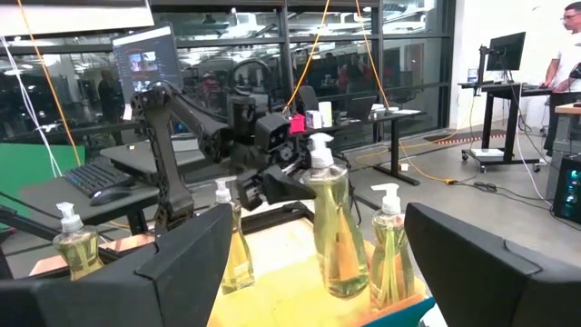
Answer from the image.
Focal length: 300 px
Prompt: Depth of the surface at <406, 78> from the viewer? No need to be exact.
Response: 493 cm.

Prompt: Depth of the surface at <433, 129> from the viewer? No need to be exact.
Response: 552 cm.

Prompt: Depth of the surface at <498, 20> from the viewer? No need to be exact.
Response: 456 cm.

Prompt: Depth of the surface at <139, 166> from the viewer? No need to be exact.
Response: 108 cm.

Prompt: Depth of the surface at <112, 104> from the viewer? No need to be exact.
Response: 346 cm.

